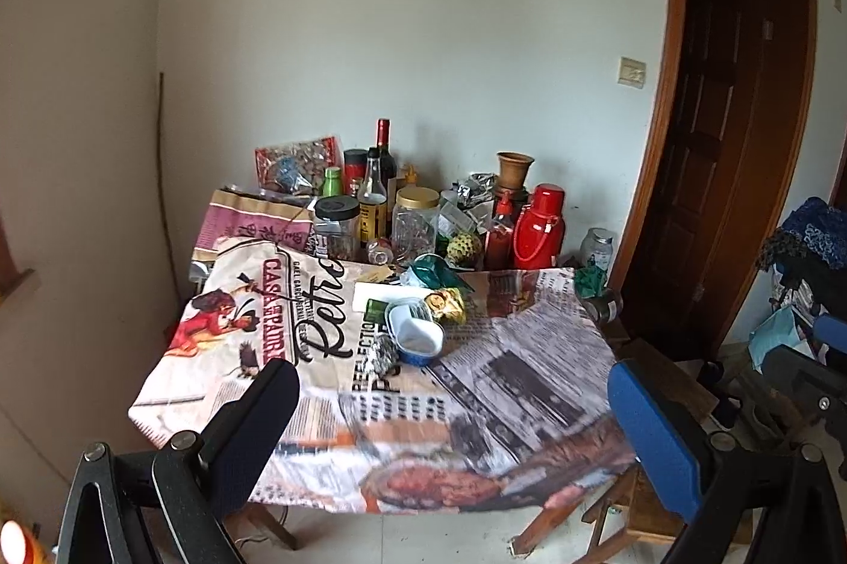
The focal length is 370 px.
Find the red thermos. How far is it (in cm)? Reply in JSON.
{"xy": [540, 227], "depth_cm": 72.3}
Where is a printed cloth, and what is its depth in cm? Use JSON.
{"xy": [512, 351], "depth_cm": 57.8}
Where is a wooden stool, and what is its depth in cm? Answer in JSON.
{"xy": [644, 507], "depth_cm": 55.5}
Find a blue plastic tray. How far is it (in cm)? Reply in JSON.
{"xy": [415, 336], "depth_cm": 55.5}
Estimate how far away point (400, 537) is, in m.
0.838
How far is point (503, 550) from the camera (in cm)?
82.0
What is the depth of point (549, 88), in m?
0.912
